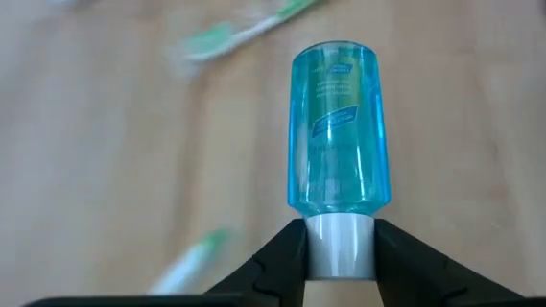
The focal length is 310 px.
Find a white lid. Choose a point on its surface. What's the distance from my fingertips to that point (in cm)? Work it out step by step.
Where the fingertips would meet: at (338, 230), depth: about 11.0 cm
White lid: at (340, 231), depth: about 9.4 cm
Forward = object depth - fingertip depth = 9.4 - 11.0 = -1.6 cm
Right of the fingertips: about -0.1 cm
Down from the fingertips: about -0.2 cm
Straight-line distance = sqrt(forward^2 + right^2 + down^2) = sqrt((-1.6)^2 + (-0.1)^2 + (-0.2)^2) = 1.6 cm
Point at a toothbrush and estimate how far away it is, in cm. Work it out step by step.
Pixel: (186, 271)
Opposite edges: (180, 256), (202, 275)
Size in the image = sqrt((202 - 180)^2 + (275 - 256)^2) = 29 px
Actual size: about 1.7 cm
Distance from the camera = focal length * actual size / size in the image = 310 * 1.7 / 29 = 18.2 cm
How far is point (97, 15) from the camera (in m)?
0.264
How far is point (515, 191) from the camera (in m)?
0.159
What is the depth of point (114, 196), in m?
0.196
